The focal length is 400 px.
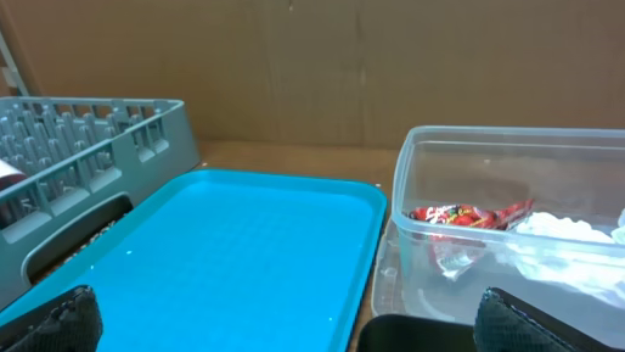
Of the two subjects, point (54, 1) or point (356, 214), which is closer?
point (356, 214)

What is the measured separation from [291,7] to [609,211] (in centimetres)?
46.2

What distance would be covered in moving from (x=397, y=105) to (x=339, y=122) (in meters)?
0.094

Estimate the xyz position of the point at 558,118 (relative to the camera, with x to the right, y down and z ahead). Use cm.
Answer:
(32.6, -7.7, 54.2)

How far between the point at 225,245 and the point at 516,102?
0.427 meters

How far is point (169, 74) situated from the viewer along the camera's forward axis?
69.9 cm

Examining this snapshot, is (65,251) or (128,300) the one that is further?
(65,251)

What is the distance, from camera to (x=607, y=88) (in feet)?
1.668

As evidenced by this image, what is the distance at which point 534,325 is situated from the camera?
78 millimetres

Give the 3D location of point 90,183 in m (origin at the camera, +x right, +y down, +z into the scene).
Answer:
(-0.269, 0.009, 0.459)

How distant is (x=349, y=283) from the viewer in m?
0.366

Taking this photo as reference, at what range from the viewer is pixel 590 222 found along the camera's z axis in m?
0.413

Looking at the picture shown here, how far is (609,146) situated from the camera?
378 mm

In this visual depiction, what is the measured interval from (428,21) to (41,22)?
0.745m

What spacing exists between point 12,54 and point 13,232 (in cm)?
75.3

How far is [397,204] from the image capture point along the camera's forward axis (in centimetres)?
29.3

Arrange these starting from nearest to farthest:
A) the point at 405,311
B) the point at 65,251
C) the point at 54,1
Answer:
the point at 405,311 < the point at 65,251 < the point at 54,1

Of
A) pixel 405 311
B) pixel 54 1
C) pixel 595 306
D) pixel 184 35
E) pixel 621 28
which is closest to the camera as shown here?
pixel 595 306

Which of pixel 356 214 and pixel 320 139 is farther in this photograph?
pixel 320 139

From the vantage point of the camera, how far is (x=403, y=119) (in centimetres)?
60.7

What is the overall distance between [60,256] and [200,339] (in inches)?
8.84

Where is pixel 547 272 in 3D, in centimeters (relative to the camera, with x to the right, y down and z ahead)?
(14.6, 6.0, 25.7)

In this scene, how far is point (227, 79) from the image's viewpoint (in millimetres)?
665
